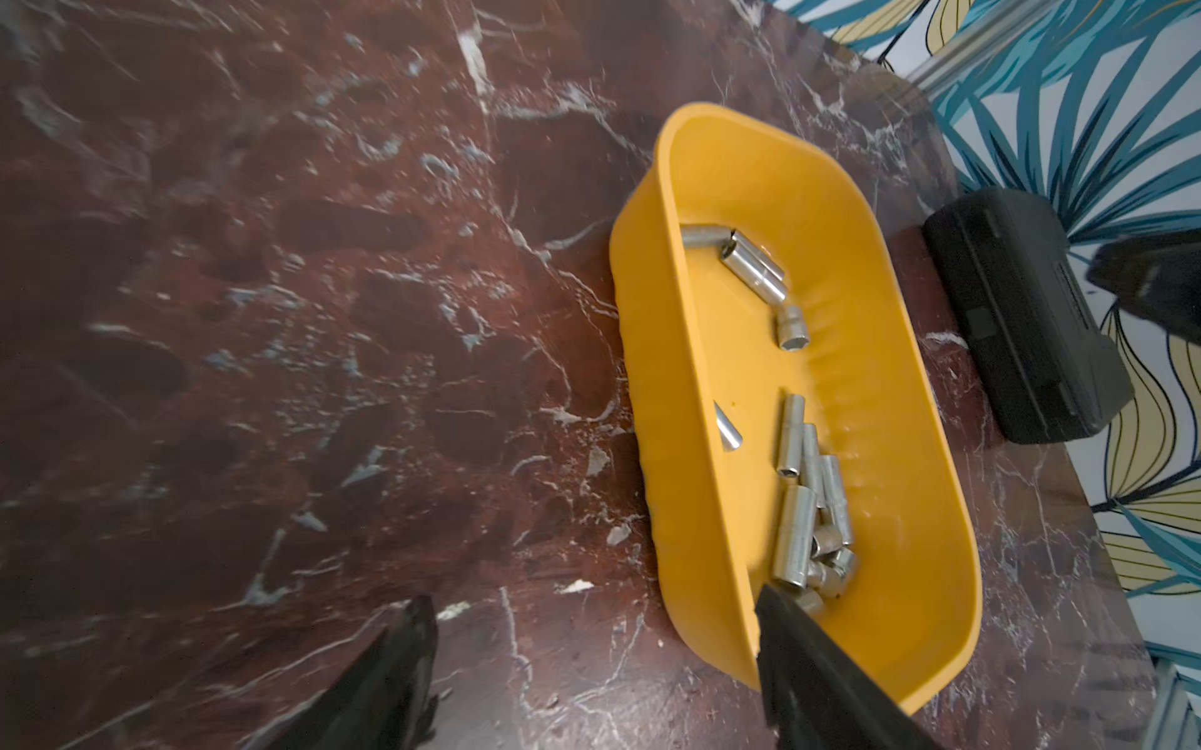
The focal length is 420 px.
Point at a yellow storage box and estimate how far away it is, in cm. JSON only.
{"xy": [732, 173], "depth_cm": 23.6}
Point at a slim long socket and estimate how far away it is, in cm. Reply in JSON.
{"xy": [794, 402], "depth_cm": 25.5}
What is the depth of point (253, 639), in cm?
12.4
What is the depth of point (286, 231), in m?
0.156
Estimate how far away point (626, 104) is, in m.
0.268
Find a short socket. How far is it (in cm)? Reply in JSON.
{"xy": [790, 321], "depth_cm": 26.8}
